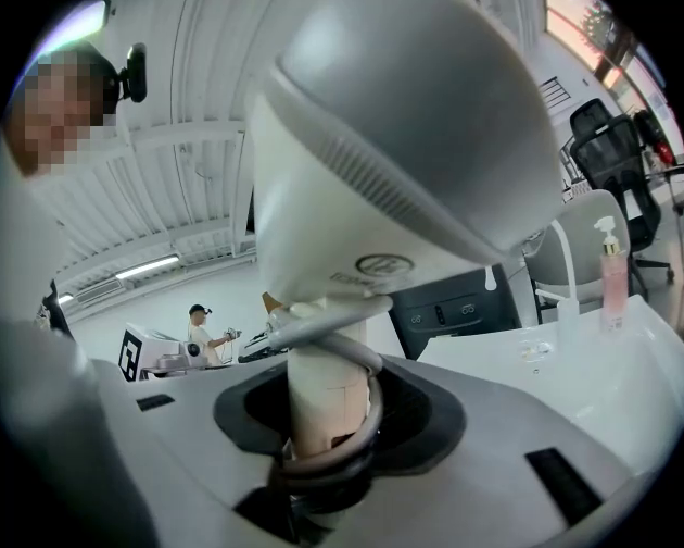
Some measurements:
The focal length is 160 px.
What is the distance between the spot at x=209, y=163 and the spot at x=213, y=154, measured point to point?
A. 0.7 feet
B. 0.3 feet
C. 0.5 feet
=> C
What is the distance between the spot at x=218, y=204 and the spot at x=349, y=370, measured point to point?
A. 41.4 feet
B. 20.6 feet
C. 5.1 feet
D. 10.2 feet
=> D
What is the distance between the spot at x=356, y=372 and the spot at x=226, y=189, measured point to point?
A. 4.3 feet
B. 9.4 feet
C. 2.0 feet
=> B
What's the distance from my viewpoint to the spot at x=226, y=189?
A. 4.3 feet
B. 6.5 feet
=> B
